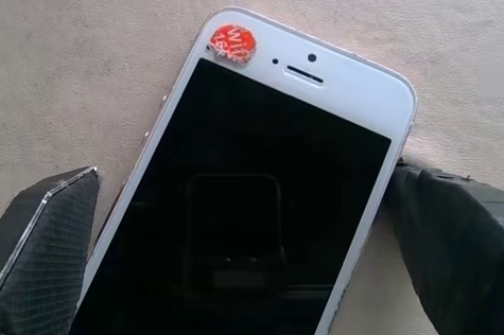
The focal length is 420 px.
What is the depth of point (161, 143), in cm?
10.8
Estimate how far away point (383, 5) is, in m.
0.12
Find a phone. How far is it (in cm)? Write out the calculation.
Position in the image: (222, 196)
Endpoints: (123, 188), (348, 280)
Size in the image = sqrt((348 - 123)^2 + (280 - 188)^2) = 243 px
Actual size: about 5.9 cm
Depth = focal length * actual size / size in the image = 420 * 5.9 / 243 = 10.2 cm
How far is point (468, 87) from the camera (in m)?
0.11
